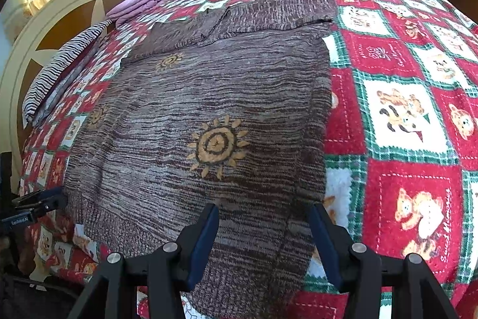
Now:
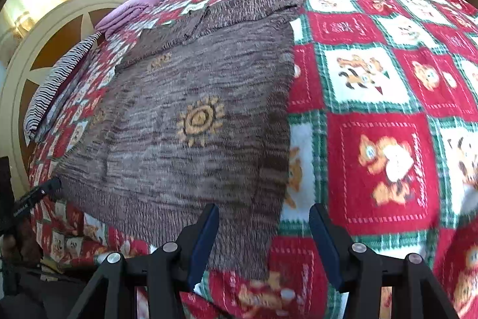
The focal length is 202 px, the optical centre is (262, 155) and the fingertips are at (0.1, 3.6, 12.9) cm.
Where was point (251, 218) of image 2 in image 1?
[274, 273]
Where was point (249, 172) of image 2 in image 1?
[275, 220]
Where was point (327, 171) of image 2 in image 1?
[361, 226]
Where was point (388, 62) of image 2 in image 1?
[429, 103]
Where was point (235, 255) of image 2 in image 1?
[251, 307]
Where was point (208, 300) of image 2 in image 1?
out of view
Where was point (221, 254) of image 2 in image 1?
[235, 304]
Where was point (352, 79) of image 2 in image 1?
[393, 120]
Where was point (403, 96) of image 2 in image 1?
[442, 145]
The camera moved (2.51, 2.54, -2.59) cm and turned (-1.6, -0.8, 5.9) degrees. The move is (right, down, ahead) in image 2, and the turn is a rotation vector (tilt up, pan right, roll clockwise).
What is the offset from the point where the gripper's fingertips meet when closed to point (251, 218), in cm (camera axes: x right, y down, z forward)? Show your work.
In image 1: (274, 273)
Lens distortion: too large to triangulate
Depth by eye ≈ 14.3 cm
Right of the camera = (x - centre x) · depth / focal length = (251 - 262) · 14.3 / 202 = -0.8 cm
Down from the camera = (y - centre y) · depth / focal length = (218 - 155) · 14.3 / 202 = 4.5 cm
Offset = (right, down, depth) - fingertips = (-0.8, 4.5, 14.3) - (0.1, 3.6, 12.9) = (-0.9, 0.9, 1.4) cm
Would the fingertips close on that exact spot? maybe
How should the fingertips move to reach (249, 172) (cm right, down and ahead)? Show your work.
In image 1: (275, 220)
Lens distortion: small
With the camera's turn undone = (275, 220) rotated by (1.6, 0.8, -5.9) degrees = (284, 212)
Shift in y = 212 - 172 = 40 px
Pixels from centre = 212 - 155 = 57 px
Depth = (focal length · move down - pixels from centre · move ahead) / shift = (202 · 2.54 - 57 · (-2.59)) / 40 = (513.08 - (-147.63)) / 40 = 660.71 / 40 = 16.5 cm
Right of the camera = (x - centre x) · depth / focal length = (249 - 262) · 16.5 / 202 = -1.1 cm
Down from the camera = (y - centre y) · depth / focal length = (172 - 155) · 16.5 / 202 = 1.4 cm
Offset = (right, down, depth) - fingertips = (-1.1, 1.4, 16.5) - (0.1, 3.6, 12.9) = (-1.2, -2.2, 3.6) cm
Would the fingertips close on that exact spot? no
